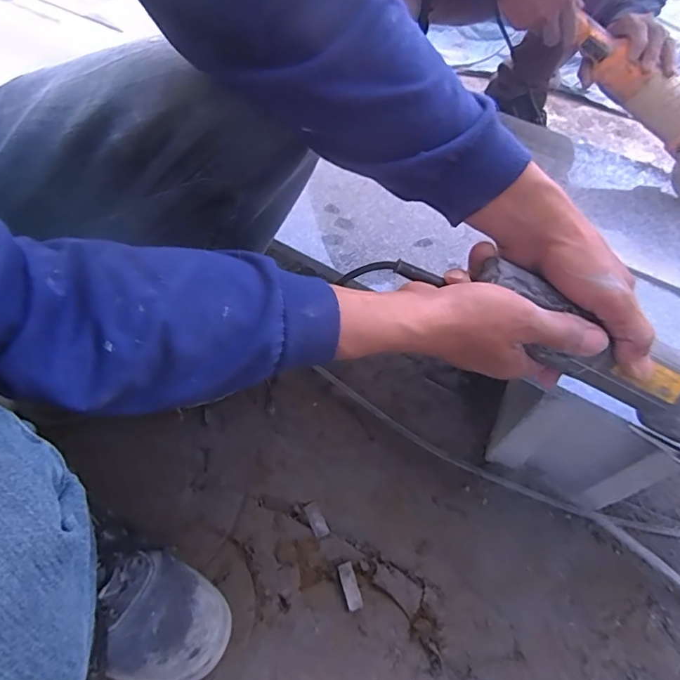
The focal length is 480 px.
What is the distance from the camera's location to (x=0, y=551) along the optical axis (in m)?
0.112

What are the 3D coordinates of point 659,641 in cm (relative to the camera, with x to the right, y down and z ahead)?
(33.9, 32.1, 55.5)

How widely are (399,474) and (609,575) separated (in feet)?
0.838

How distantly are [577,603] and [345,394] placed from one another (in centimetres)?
35.2

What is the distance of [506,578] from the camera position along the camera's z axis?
0.561 m

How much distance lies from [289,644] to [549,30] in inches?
32.88

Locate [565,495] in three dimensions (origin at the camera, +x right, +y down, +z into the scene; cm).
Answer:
(26.7, 18.6, 60.7)

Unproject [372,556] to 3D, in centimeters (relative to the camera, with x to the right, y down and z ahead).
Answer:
(3.5, 24.5, 55.7)

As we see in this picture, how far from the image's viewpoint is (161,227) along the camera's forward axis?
38.5 centimetres

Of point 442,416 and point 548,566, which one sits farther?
point 442,416

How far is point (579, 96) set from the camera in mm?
1383

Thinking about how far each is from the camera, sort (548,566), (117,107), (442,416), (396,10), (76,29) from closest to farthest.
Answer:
(396,10)
(117,107)
(548,566)
(442,416)
(76,29)

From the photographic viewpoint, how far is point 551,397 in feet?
1.652

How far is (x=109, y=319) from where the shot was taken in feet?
0.854

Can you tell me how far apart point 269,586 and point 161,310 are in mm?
385

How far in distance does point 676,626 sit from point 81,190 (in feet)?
2.419

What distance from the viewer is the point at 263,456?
2.010 ft

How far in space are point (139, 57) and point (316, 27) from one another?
162 mm

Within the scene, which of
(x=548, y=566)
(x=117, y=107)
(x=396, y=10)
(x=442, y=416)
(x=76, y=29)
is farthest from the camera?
(x=76, y=29)

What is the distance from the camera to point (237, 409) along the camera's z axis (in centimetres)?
64.9

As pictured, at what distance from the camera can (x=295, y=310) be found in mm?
306

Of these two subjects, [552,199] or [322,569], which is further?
[322,569]

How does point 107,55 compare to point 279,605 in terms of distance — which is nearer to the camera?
point 107,55
